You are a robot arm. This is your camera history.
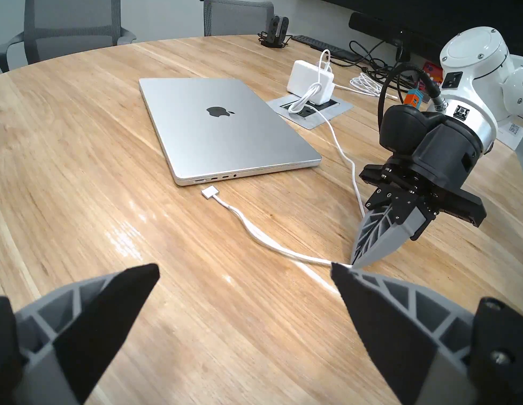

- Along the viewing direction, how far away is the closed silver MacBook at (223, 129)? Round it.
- 39 cm.
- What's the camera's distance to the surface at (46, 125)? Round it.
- 33 cm.
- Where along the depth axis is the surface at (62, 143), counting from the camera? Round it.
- 31 cm.
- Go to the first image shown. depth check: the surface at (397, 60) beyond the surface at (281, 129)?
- Yep.
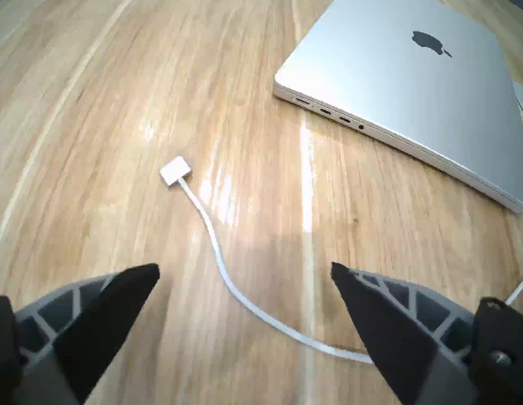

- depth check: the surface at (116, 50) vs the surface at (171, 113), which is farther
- The surface at (116, 50).
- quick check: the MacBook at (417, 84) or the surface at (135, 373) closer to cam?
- The surface at (135, 373).
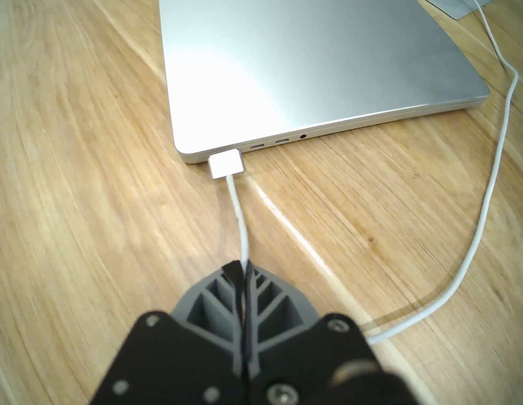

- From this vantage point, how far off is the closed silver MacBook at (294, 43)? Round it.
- 17 cm.
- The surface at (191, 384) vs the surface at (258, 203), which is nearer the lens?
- The surface at (191, 384).
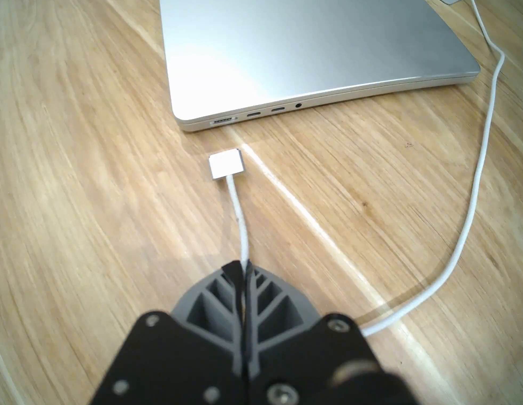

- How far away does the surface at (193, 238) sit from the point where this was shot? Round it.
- 14 cm.
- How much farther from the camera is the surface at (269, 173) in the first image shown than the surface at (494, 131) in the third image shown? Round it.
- 19 cm.
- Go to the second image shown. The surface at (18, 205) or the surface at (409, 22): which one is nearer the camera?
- The surface at (18, 205).
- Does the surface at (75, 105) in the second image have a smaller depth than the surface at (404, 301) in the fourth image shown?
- Nope.
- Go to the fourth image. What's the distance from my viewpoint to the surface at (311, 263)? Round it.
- 13 cm.
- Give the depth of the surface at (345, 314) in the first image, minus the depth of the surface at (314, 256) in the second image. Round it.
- 8 cm.
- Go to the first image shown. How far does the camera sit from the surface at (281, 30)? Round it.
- 94 cm.
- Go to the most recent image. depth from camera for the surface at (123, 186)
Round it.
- 15 cm.
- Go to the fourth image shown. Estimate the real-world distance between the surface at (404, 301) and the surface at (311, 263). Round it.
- 5 cm.
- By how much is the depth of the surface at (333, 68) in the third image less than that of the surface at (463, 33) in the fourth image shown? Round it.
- 4 cm.
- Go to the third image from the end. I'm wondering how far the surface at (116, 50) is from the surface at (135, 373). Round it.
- 26 cm.
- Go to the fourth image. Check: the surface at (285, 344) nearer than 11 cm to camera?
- Yep.
